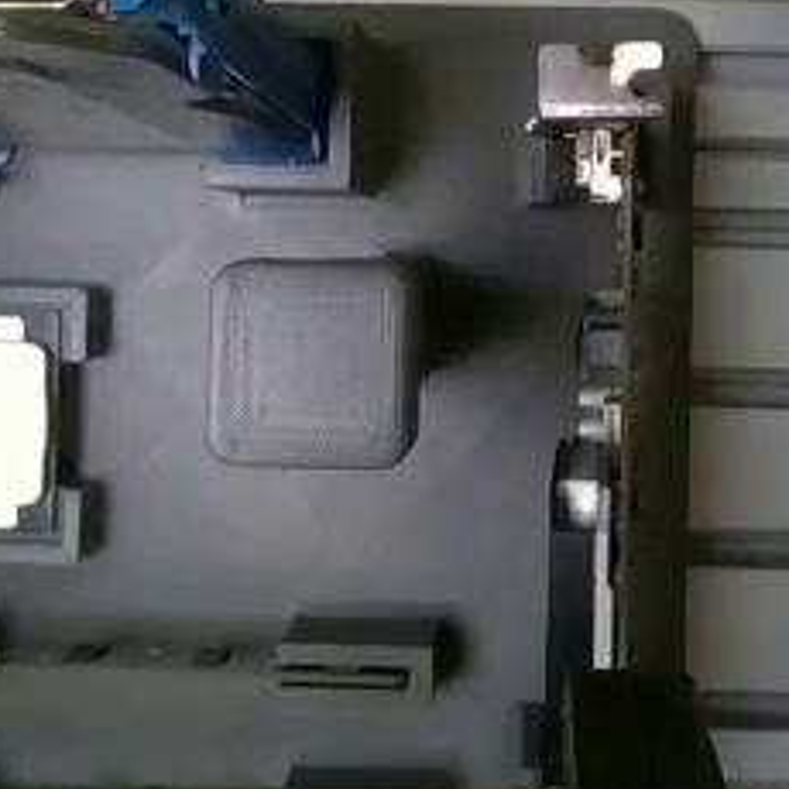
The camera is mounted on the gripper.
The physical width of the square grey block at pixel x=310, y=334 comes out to 2.9 cm.
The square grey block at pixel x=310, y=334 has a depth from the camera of 18.9 cm.
